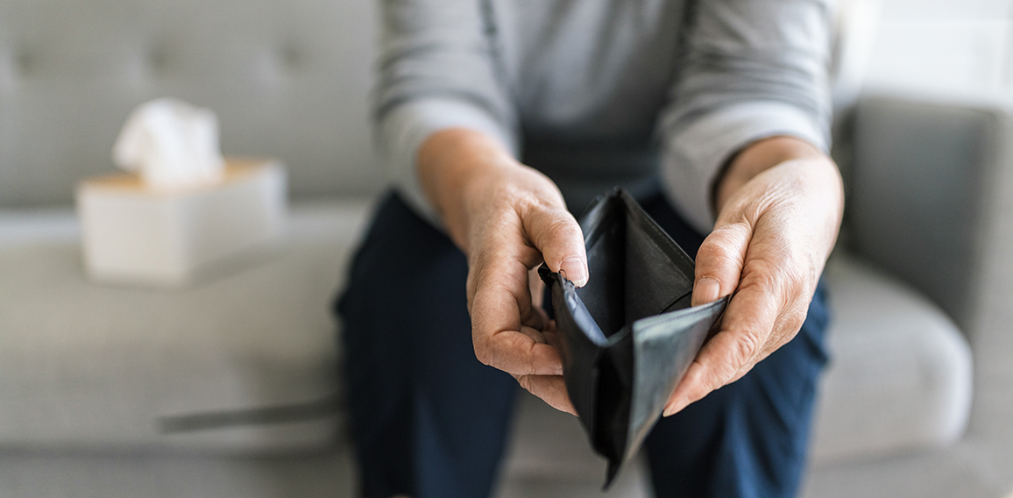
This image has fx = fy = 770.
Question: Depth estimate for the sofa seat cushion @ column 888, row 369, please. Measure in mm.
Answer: Somewhere near 672 mm.

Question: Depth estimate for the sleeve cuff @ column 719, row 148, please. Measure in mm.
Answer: Somewhere near 552 mm.

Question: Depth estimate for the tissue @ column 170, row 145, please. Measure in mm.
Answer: Somewhere near 786 mm.

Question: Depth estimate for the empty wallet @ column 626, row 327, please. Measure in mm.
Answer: Somewhere near 360 mm.

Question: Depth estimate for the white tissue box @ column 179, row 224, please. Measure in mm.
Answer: Somewhere near 758 mm.

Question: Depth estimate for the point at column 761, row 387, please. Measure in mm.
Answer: Somewhere near 553 mm.

